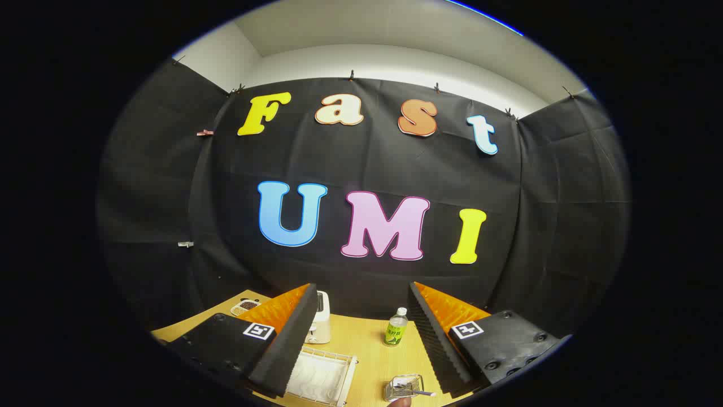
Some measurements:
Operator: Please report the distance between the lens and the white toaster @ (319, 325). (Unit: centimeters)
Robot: About 42.2 centimeters from the camera.
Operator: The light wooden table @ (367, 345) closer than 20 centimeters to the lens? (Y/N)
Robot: N
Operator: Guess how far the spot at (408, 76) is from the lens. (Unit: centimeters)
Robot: That's 72.1 centimeters.
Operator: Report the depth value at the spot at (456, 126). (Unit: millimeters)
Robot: Roughly 733 millimeters.
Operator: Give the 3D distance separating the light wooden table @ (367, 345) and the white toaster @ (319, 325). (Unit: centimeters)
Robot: My estimate is 21.6 centimeters.
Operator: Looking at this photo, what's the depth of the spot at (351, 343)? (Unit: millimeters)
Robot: Close to 479 millimeters.
